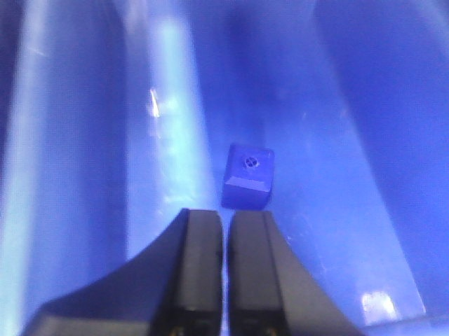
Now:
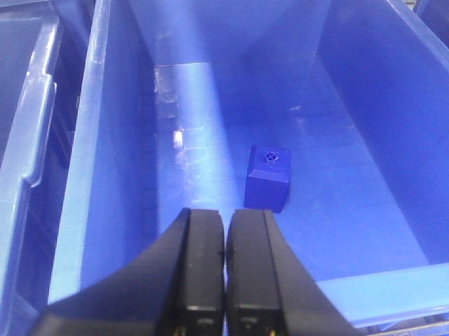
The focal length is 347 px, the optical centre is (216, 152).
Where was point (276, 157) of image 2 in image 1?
[256, 162]
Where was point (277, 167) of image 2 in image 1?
[257, 174]
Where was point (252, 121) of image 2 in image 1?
[235, 104]
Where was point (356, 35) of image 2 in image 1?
[357, 8]
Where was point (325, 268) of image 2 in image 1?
hidden
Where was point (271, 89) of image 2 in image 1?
[258, 65]
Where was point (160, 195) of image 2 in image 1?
[130, 192]
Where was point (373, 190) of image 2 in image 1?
[361, 190]
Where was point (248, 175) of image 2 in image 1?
[225, 182]
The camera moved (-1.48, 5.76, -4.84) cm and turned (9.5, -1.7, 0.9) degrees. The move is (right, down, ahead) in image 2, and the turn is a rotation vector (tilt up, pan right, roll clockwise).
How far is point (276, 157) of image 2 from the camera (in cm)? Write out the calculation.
Match in image 1: (256, 162)
Lens distortion: small
With the camera's turn undone = (256, 162) rotated by (-9.5, 1.7, -0.9) degrees = (268, 220)
Parallax in y = 220 - 157 = 63 px
Pixels from centre = 220 - 152 = 68 px
Depth = (focal length · move down - pixels from centre · move ahead) / parallax = (347 · 5.76 - 68 · (-4.84)) / 63 = (1998.72 - (-329.12)) / 63 = 2327.84 / 63 = 36.9 cm
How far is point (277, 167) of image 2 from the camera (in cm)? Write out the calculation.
Match in image 1: (257, 174)
Lens distortion: small
With the camera's turn undone = (257, 174) rotated by (-9.5, 1.7, -0.9) degrees = (269, 232)
Parallax in y = 232 - 167 = 65 px
Pixels from centre = 232 - 152 = 80 px
Depth = (focal length · move down - pixels from centre · move ahead) / parallax = (347 · 5.76 - 80 · (-4.84)) / 65 = (1998.72 - (-387.2)) / 65 = 2385.92 / 65 = 36.7 cm
